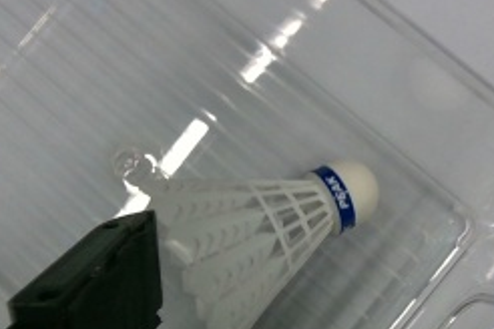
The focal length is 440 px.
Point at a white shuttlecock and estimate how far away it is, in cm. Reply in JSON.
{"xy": [245, 227], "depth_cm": 14.5}
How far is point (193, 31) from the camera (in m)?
0.186
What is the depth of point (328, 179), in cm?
15.7
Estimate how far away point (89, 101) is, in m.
0.185
